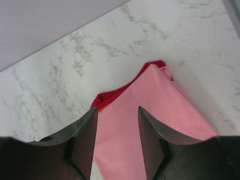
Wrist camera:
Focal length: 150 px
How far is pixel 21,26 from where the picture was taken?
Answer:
0.359 m
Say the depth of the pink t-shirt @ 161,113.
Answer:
0.261 m
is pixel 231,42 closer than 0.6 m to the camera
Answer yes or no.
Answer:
yes
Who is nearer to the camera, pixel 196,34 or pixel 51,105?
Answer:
pixel 196,34
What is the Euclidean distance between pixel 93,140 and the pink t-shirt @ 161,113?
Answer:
0.167 m
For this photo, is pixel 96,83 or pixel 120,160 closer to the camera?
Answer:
pixel 120,160
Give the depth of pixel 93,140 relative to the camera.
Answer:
0.125 m
